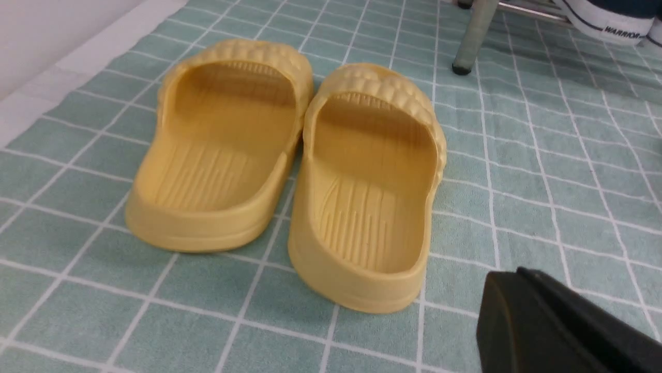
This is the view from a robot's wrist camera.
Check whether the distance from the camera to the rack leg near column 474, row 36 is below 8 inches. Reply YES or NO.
NO.

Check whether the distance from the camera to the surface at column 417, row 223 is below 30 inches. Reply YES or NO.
YES.

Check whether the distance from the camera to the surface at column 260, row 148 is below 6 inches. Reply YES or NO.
NO.

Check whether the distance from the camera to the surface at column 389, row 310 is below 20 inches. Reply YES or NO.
YES.

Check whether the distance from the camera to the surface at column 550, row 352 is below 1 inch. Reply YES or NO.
NO.

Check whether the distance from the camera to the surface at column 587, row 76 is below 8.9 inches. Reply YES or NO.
NO.

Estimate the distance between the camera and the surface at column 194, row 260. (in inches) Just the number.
10.5

